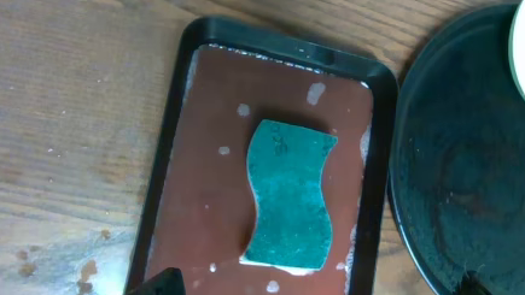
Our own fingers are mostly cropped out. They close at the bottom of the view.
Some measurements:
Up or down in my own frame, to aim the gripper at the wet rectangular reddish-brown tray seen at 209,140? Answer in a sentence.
In the gripper's own frame, pointing straight at the wet rectangular reddish-brown tray seen at 209,140 requires the gripper to move down.
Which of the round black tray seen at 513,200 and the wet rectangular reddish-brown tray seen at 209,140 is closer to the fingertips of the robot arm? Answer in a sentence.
Of the round black tray seen at 513,200 and the wet rectangular reddish-brown tray seen at 209,140, the manipulator's fingertips sit nearer to the wet rectangular reddish-brown tray.
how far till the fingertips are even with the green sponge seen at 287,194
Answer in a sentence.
Along where the gripper points, the separation between its tips and the green sponge seen at 287,194 is 0.203 m.
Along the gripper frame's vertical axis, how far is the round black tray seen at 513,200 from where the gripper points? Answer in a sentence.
In the gripper frame, the vertical correction needed to align with the round black tray seen at 513,200 is 0.158 m down.
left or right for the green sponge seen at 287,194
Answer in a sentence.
Relative to my fingers, the green sponge seen at 287,194 is on my left.
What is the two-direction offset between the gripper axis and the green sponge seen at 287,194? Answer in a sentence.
Aligning the claw with the green sponge seen at 287,194 in the gripper frame takes 0.027 m left and 0.100 m down.
